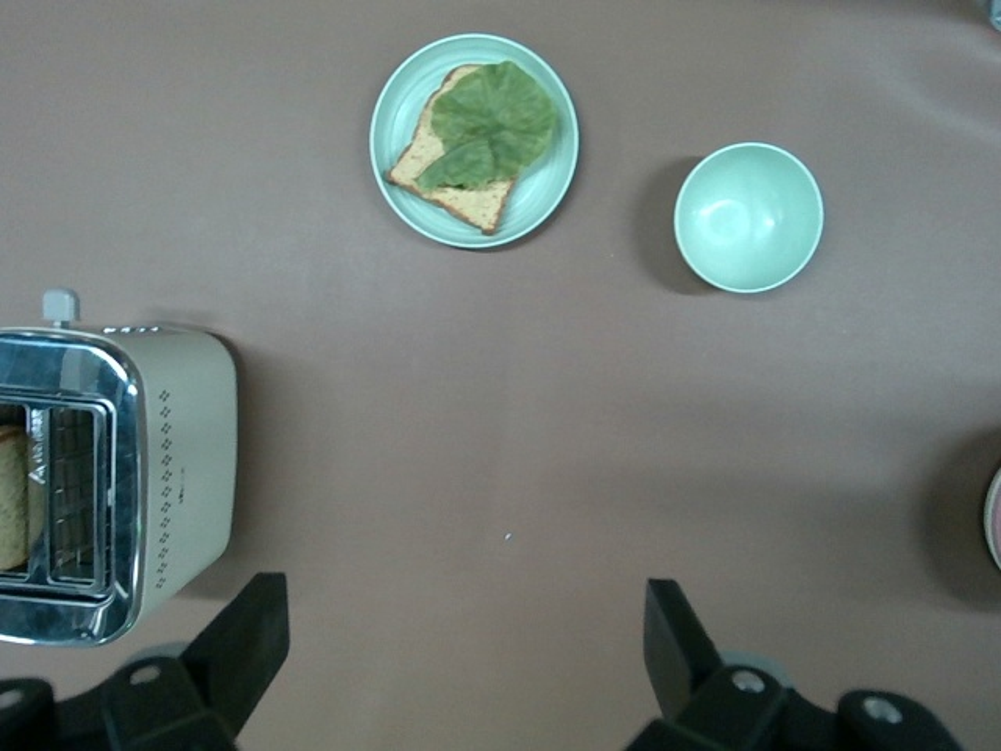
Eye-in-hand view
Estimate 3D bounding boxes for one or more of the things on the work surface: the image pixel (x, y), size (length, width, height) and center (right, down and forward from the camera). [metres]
- mint green bowl: [749, 216]; [0.134, 0.126, 0.047]; [0.232, -0.148, 0.579] m
- light blue plate: [540, 190]; [0.200, 0.196, 0.020]; [-0.024, -0.225, 0.592] m

